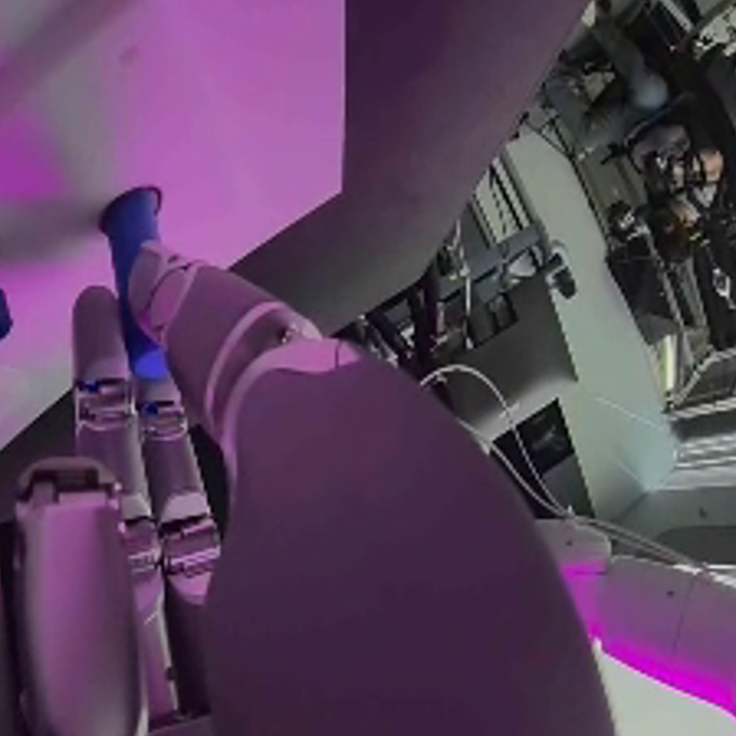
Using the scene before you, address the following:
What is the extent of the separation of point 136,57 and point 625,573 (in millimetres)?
491

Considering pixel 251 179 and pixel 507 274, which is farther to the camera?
pixel 507 274

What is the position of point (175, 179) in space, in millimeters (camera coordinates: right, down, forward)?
(-60, -52, 133)

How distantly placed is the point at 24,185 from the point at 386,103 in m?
0.151

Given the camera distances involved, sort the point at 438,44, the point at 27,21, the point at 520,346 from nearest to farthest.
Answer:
the point at 27,21
the point at 438,44
the point at 520,346

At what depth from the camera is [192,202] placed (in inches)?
5.96

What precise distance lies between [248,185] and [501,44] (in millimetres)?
136

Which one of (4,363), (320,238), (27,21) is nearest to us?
(27,21)

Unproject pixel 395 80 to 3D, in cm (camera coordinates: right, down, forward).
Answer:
(1.5, -9.7, 17.9)

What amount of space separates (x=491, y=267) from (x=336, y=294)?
1133 millimetres

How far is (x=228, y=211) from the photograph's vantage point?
0.179 m

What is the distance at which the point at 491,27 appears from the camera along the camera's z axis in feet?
0.594

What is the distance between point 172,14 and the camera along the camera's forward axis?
86mm

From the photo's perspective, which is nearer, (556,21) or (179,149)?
(179,149)

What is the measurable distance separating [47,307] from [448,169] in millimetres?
271

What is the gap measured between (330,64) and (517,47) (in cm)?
12.2

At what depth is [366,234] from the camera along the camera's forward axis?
336 mm

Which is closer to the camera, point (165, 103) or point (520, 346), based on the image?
point (165, 103)

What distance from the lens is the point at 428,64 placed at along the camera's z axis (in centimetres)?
18.2

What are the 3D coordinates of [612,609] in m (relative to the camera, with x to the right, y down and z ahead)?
(0.253, 0.178, 0.389)

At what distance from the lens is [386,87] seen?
179 mm

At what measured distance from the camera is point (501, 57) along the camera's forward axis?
209 millimetres

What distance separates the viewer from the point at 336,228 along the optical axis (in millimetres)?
289
